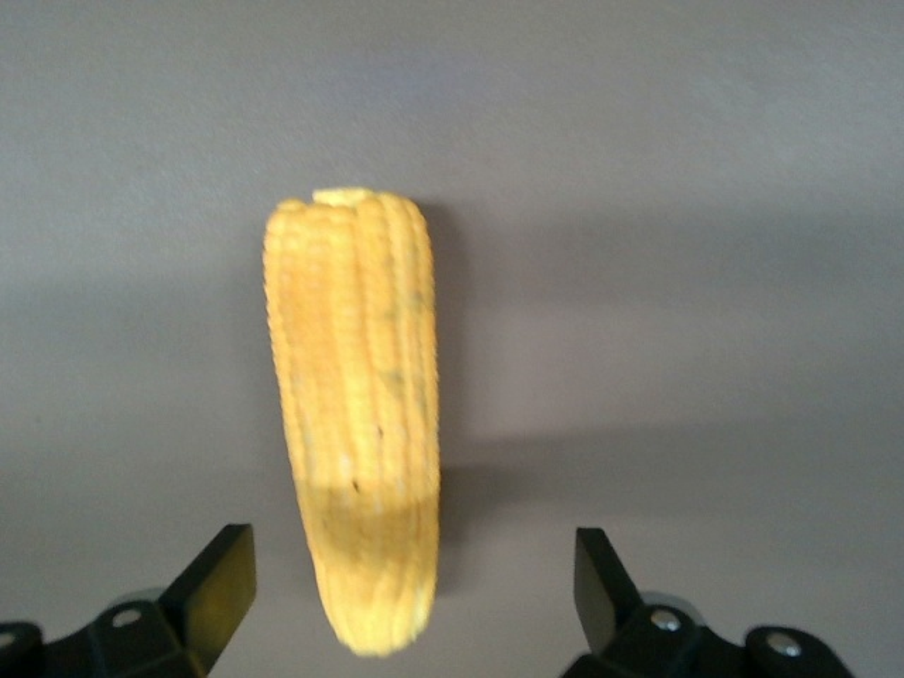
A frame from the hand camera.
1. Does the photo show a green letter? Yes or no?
No.
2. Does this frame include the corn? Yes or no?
Yes.
